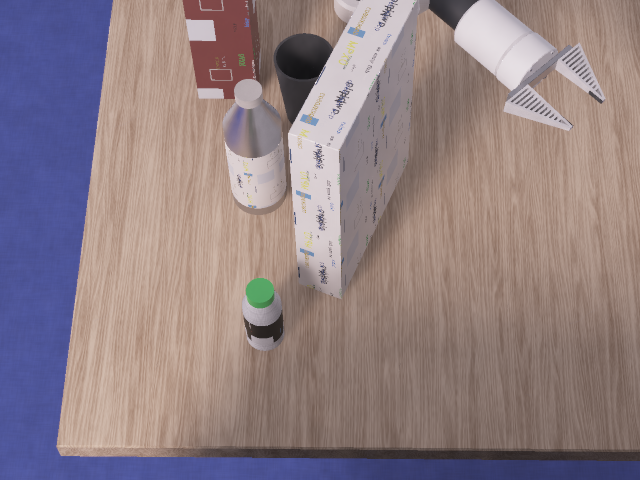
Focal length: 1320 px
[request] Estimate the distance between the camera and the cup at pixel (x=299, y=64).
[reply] approx. 1.6 meters
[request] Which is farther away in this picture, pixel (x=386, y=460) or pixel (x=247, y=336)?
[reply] pixel (x=386, y=460)
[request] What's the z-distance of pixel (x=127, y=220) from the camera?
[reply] approx. 1.6 meters
